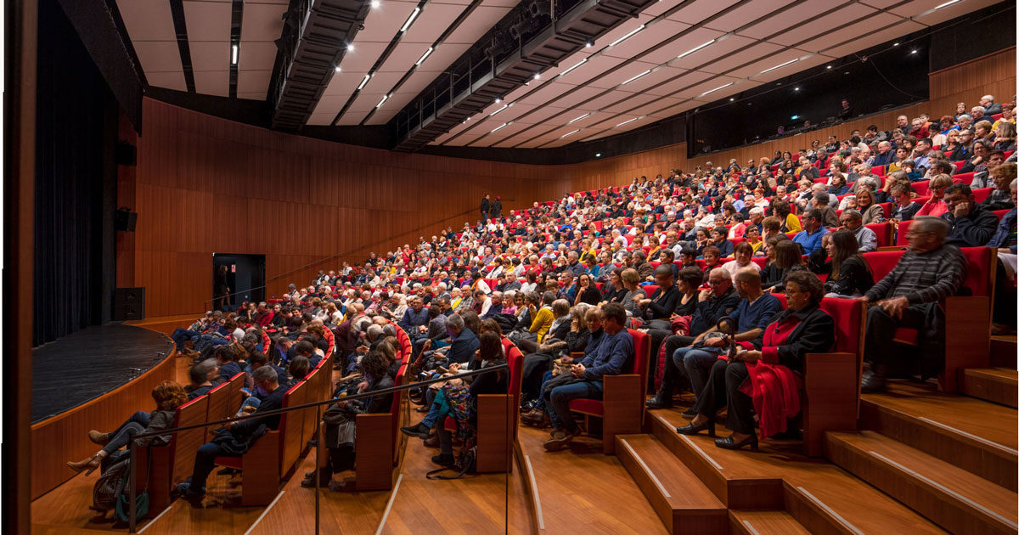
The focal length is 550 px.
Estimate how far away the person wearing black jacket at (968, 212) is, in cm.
280.5
